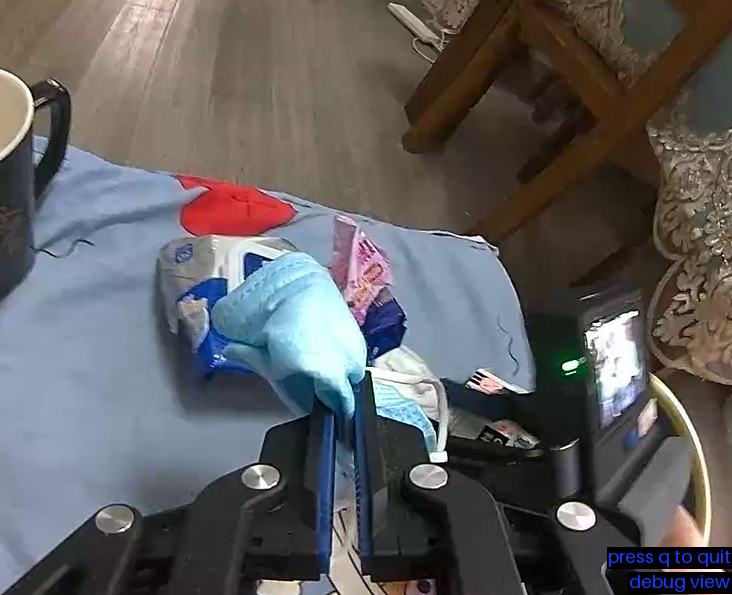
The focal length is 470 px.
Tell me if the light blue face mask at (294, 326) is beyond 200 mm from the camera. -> no
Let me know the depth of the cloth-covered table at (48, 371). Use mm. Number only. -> 209
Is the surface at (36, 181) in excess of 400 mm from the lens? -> no
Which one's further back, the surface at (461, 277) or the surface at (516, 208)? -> surface at (516, 208)
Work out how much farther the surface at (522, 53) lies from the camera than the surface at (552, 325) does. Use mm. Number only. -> 581
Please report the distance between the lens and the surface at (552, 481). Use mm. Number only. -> 171
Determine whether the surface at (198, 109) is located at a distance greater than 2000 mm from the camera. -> no
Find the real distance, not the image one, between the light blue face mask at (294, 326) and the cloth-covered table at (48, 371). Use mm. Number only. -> 186
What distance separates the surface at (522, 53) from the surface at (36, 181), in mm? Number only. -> 816
